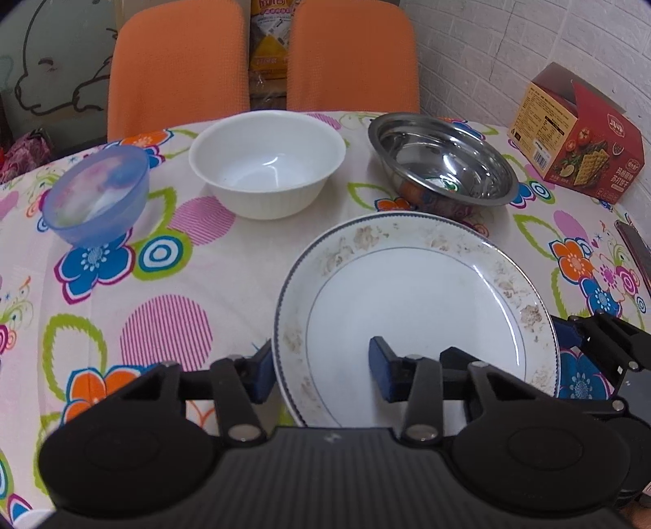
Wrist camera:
- the depth at the tablecloth at 163,285? Answer in cm.
- 17.5cm
- What's the depth of the white bowl at 267,163 in this frame? Answer in cm.
- 24.3cm
- How far into the scene is the silver steel bowl at 444,159, counting from the camera? Answer in cm.
- 27.0cm
